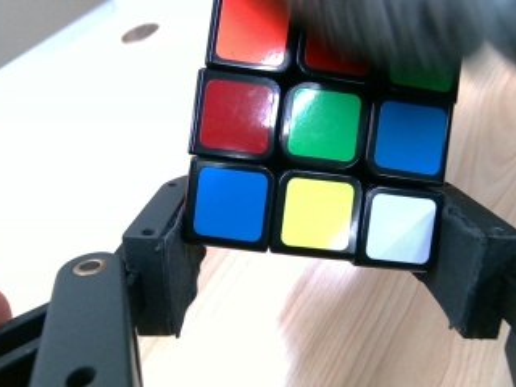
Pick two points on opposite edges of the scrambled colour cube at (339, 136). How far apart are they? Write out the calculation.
Real size ≈ 6.1 cm
Edge pixels: (194, 117), (448, 151)
Size in pixels = √((448 − 194)² + (151 − 117)²) = 256 px
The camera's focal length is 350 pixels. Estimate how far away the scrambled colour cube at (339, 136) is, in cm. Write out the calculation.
Distance = focal length × real size ÷ size in pixels = 350 × 6.1 ÷ 256 = 8.3 cm
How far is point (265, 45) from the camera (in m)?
0.080
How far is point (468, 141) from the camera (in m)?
0.206
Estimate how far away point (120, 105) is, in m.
0.315
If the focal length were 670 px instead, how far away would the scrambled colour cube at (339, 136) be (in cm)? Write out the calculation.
Distance = focal length × real size ÷ size in pixels = 670 × 6.1 ÷ 256 = 16.0 cm
